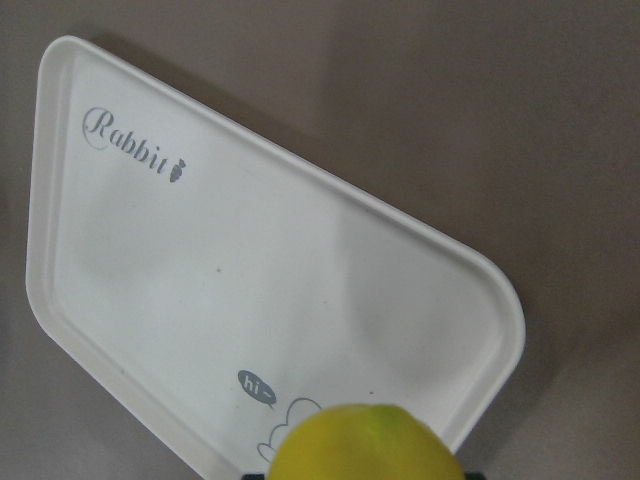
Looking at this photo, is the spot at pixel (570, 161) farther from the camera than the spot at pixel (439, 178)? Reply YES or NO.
NO

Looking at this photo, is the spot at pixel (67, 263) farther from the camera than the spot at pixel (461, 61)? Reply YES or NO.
YES

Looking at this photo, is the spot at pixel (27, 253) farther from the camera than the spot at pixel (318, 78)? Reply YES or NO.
YES

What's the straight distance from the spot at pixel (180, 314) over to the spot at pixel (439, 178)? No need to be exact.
0.18 m

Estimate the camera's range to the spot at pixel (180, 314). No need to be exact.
0.29 m

